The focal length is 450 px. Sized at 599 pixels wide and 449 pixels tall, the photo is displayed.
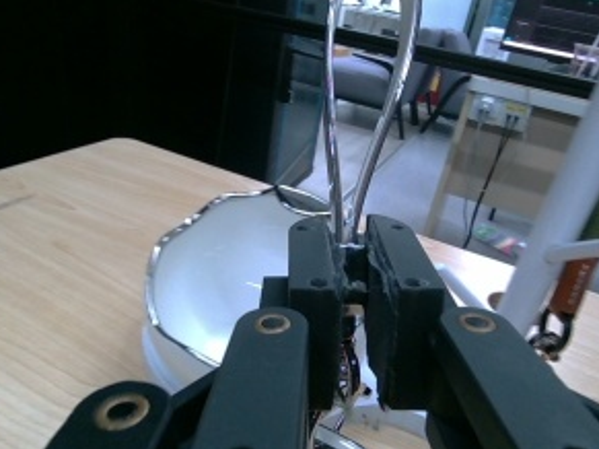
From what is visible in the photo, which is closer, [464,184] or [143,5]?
[143,5]

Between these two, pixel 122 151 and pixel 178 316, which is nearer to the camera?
pixel 178 316

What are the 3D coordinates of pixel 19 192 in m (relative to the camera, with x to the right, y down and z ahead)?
(-0.289, -0.033, 0.467)

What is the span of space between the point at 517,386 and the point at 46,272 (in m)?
0.381

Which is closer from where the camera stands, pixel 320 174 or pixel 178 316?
pixel 178 316

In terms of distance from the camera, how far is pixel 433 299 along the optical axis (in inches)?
3.00

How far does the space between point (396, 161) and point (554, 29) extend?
114.8 cm

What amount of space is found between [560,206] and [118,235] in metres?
0.364

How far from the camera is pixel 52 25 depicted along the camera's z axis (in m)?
1.168

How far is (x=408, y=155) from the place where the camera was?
2998mm

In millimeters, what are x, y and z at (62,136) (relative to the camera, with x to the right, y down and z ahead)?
(-688, -255, 1316)

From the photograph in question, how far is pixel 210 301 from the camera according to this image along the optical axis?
0.304 metres

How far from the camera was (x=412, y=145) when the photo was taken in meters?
3.238

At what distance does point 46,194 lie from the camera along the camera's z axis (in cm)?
47.0

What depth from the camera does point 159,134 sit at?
1.474 m

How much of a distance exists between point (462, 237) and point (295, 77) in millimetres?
953

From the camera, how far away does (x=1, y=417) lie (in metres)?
0.246
